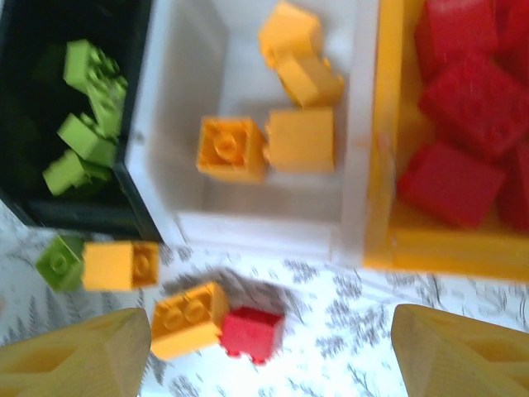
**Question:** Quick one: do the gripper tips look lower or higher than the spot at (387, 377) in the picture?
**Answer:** higher

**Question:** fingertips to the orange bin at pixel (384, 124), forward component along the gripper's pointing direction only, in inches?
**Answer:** 2.6

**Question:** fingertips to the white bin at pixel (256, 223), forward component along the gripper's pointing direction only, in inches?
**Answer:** 3.5

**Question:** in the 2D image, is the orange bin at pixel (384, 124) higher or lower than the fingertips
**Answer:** higher

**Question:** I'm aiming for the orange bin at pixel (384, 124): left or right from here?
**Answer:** right

